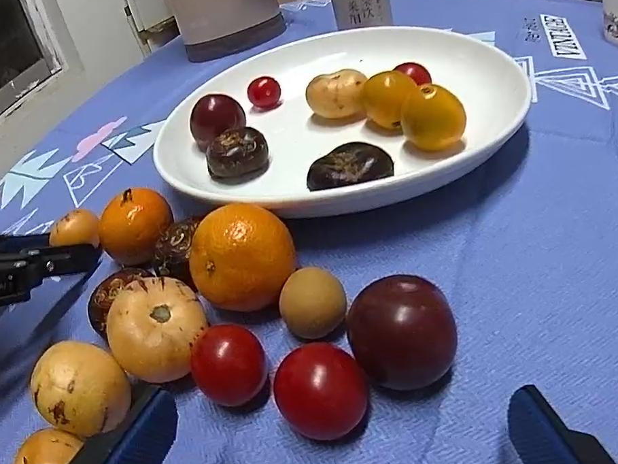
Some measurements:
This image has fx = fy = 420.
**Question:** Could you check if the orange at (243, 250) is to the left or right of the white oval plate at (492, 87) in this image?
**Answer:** left

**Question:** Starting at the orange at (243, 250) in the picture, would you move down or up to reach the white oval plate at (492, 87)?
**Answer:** up

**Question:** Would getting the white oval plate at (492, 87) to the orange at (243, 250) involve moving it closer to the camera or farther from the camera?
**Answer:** closer

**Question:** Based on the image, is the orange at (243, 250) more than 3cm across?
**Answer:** yes

